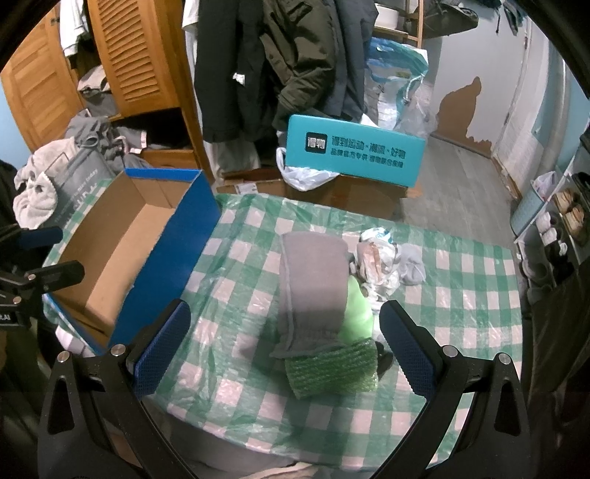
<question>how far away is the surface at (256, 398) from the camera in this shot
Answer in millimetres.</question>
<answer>The surface at (256, 398) sits about 240 millimetres away.</answer>
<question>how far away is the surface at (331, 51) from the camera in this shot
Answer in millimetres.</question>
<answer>The surface at (331, 51) sits about 354 millimetres away.</answer>
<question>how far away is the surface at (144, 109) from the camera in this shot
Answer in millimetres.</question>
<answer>The surface at (144, 109) sits about 684 millimetres away.</answer>
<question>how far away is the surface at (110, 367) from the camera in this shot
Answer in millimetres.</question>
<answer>The surface at (110, 367) sits about 50 millimetres away.</answer>
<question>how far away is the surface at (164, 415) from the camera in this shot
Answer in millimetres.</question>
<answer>The surface at (164, 415) sits about 210 millimetres away.</answer>
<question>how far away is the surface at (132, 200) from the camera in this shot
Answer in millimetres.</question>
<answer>The surface at (132, 200) sits about 422 millimetres away.</answer>
